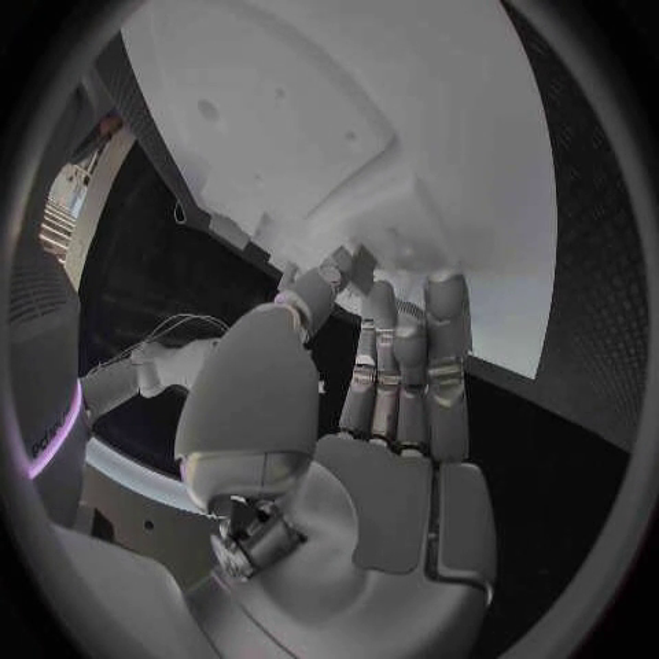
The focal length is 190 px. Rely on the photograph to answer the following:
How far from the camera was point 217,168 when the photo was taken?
116 millimetres

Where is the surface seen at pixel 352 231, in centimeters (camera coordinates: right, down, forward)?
(1.3, -5.2, 11.4)

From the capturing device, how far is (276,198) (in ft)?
0.412

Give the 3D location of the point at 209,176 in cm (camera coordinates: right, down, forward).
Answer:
(-11.9, -12.1, 13.4)

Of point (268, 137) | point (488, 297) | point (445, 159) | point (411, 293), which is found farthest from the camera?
point (411, 293)

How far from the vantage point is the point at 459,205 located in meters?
0.062

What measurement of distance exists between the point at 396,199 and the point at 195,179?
9.11 inches

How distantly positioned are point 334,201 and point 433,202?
63 millimetres

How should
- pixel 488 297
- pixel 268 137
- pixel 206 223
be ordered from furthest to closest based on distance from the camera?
pixel 206 223
pixel 488 297
pixel 268 137

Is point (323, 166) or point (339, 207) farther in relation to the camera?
point (339, 207)

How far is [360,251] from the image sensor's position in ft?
0.396

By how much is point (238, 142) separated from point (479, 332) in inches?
8.71

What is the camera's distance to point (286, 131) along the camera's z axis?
6.3cm

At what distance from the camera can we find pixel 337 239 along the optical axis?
0.442ft

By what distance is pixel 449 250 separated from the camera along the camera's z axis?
82 millimetres

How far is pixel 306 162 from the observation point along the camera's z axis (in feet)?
0.254

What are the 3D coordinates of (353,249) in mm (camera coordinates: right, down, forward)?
(15, -44, 119)

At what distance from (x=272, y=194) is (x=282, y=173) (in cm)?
3.4

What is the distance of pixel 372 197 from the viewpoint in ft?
0.276

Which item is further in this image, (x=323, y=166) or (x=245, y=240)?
(x=245, y=240)

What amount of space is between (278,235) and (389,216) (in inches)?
6.62

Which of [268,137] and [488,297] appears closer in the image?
[268,137]

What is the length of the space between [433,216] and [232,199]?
7.22 inches
